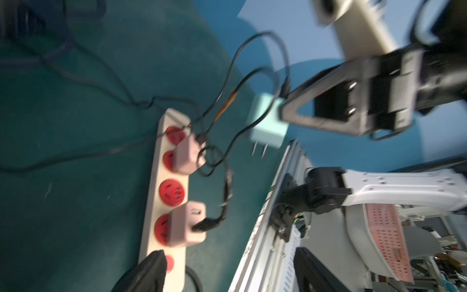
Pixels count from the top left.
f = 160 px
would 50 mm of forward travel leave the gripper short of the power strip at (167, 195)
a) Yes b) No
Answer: a
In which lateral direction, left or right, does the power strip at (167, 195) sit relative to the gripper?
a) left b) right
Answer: a
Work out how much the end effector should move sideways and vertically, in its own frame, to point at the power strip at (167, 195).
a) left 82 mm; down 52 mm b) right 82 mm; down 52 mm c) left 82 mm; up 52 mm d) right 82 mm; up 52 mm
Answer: a
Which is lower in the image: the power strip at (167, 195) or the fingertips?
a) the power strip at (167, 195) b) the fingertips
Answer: b
